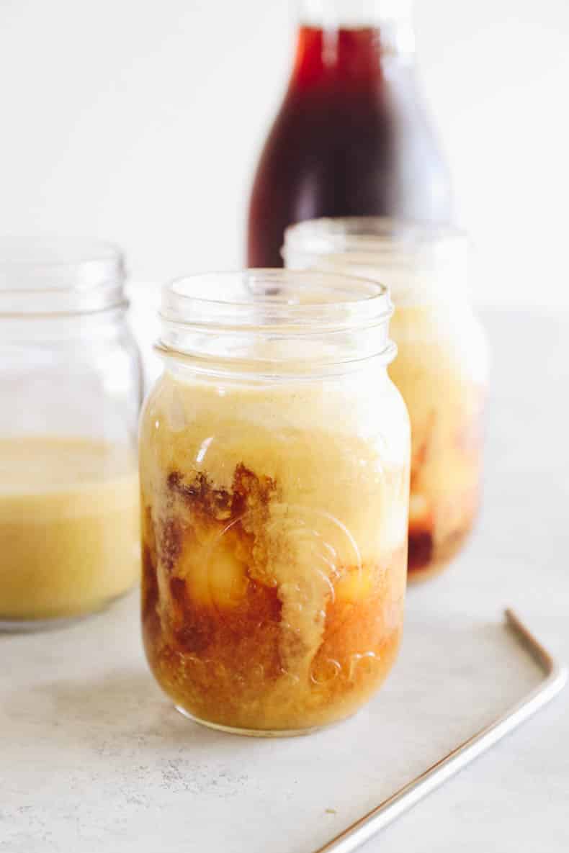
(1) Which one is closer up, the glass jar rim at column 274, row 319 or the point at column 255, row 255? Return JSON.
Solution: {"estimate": "glass jar rim at column 274, row 319"}
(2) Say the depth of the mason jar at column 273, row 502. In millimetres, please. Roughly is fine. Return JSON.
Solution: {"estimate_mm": 524}
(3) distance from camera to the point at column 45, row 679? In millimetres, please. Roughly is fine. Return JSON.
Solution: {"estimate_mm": 581}
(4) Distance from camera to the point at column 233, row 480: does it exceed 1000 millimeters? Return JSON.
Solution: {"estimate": false}
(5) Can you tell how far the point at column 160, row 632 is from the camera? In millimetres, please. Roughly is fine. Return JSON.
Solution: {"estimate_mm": 551}
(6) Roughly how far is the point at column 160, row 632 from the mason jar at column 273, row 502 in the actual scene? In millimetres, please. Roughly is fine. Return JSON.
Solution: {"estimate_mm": 60}
